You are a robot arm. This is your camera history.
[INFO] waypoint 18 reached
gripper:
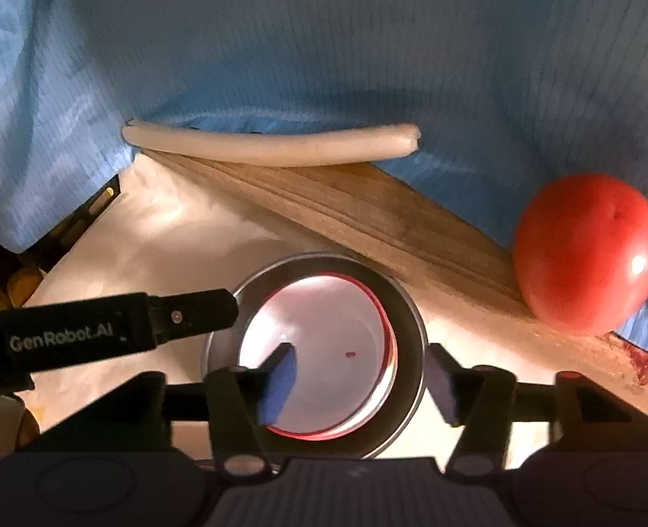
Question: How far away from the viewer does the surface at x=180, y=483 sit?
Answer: About 50 millimetres

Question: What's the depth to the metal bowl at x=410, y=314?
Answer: About 206 millimetres

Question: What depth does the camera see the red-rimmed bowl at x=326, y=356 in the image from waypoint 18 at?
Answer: About 223 millimetres

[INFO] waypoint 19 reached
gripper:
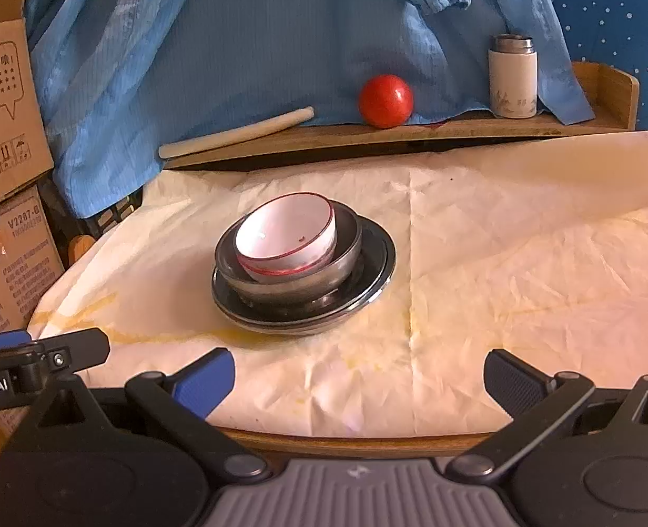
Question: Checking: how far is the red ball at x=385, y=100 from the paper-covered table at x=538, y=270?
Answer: About 279 millimetres

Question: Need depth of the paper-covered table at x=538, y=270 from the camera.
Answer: About 322 millimetres

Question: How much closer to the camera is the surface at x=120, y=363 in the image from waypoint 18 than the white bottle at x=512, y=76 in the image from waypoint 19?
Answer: 144 millimetres

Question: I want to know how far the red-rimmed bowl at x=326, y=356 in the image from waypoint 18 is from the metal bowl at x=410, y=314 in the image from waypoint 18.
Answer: About 55 millimetres

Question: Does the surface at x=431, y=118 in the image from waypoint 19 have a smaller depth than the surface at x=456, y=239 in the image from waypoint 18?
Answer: No

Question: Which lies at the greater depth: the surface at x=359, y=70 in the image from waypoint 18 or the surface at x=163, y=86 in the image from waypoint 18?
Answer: The surface at x=163, y=86 in the image from waypoint 18

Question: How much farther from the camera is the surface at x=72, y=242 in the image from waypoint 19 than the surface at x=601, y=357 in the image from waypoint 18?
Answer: 292 millimetres

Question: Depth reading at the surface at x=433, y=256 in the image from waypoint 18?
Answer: About 199 millimetres

